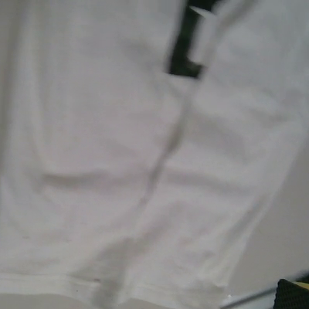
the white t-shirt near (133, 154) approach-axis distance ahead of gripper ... 0.16 m.
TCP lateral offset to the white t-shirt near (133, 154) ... Right 0.01 m.
